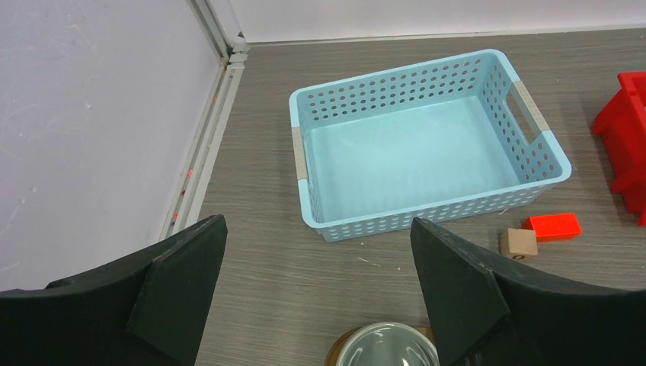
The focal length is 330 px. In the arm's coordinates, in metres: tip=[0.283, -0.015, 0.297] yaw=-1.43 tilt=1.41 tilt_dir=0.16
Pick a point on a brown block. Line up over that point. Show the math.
Brown block: at (519, 248)
Spot straight below the gripper: (352, 320)
Offset right in the image ~ 0.194 m
Offset up in the image ~ 0.065 m
Image right, in the arm's axes = (cos(yaw), sin(yaw)) = (cos(-1.43), sin(-1.43)) = (0.140, -0.990)
Image up, in the arm's axes = (-sin(yaw), cos(yaw)) = (0.990, 0.140)
Move = offset right * image right + offset up * image up = 0.194 * (0.140, -0.990) + 0.065 * (0.990, 0.140) = (0.092, -0.183) m
New position = tip + move = (0.283, -0.015) + (0.092, -0.183) = (0.375, -0.198) m
Distance to move = sqrt(0.092**2 + (-0.183)**2) = 0.205 m
Already lined up (within 0.02 m)? 0.205 >= 0.02, so no
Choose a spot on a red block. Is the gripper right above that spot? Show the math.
Red block: at (554, 228)
Spot straight below the gripper: (352, 320)
Offset right in the image ~ 0.242 m
Offset up in the image ~ 0.088 m
Image right, in the arm's axes = (cos(yaw), sin(yaw)) = (cos(-1.43), sin(-1.43)) = (0.140, -0.990)
Image up, in the arm's axes = (-sin(yaw), cos(yaw)) = (0.990, 0.140)
Move = offset right * image right + offset up * image up = 0.242 * (0.140, -0.990) + 0.088 * (0.990, 0.140) = (0.121, -0.227) m
New position = tip + move = (0.283, -0.015) + (0.121, -0.227) = (0.404, -0.242) m
Distance to move = sqrt(0.121**2 + (-0.227)**2) = 0.257 m
Lined up (within 0.02 m)? 0.257 >= 0.02, so no
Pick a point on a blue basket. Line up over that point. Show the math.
Blue basket: at (414, 149)
Spot straight below the gripper: (352, 320)
Offset right in the image ~ 0.102 m
Offset up in the image ~ 0.229 m
Image right, in the arm's axes = (cos(yaw), sin(yaw)) = (cos(-1.43), sin(-1.43)) = (0.140, -0.990)
Image up, in the arm's axes = (-sin(yaw), cos(yaw)) = (0.990, 0.140)
Move = offset right * image right + offset up * image up = 0.102 * (0.140, -0.990) + 0.229 * (0.990, 0.140) = (0.241, -0.069) m
New position = tip + move = (0.283, -0.015) + (0.241, -0.069) = (0.524, -0.084) m
Distance to move = sqrt(0.241**2 + (-0.069)**2) = 0.251 m
Already lined up (within 0.02 m)? 0.251 >= 0.02, so no
